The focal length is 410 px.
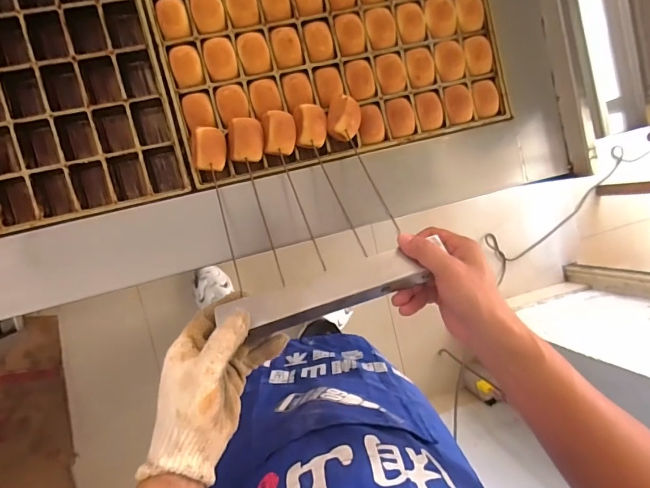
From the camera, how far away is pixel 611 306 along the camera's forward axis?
124.8 centimetres

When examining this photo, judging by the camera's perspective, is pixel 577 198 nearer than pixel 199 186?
No

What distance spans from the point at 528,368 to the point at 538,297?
127.6 centimetres

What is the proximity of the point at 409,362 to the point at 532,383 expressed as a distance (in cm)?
114.8

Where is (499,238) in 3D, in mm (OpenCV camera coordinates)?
(658, -22, 1528)

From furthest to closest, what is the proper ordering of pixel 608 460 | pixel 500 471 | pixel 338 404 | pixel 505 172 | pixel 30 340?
pixel 30 340 > pixel 500 471 > pixel 505 172 > pixel 338 404 > pixel 608 460

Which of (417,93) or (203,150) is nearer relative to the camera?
(203,150)

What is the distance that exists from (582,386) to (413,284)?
0.590 feet

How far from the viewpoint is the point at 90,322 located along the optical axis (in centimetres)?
128.7

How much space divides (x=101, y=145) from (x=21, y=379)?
3.579 feet

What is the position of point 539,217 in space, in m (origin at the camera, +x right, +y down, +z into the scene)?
(0.810, -0.100, 1.537)

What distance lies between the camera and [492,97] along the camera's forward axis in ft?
2.09

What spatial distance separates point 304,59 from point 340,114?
105mm

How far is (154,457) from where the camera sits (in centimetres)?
35.7

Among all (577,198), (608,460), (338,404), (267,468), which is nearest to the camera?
(608,460)

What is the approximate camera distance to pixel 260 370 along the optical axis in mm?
706

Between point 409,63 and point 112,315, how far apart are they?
3.849 ft

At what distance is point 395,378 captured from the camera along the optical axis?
66.5 centimetres

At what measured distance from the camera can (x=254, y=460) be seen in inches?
17.98

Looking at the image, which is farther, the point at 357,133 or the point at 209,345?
the point at 357,133

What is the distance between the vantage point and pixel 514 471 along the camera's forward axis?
105.8cm

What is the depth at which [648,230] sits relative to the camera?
1.58 meters

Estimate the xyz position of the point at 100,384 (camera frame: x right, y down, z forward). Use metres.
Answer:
(-0.726, 0.453, 1.311)
